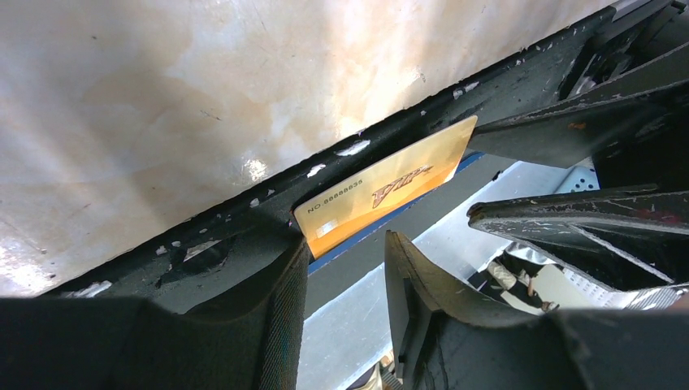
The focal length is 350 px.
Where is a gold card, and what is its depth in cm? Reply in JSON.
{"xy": [414, 170], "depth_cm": 16.1}
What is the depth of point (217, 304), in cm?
7.7
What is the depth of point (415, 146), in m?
0.145
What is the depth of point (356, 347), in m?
0.368
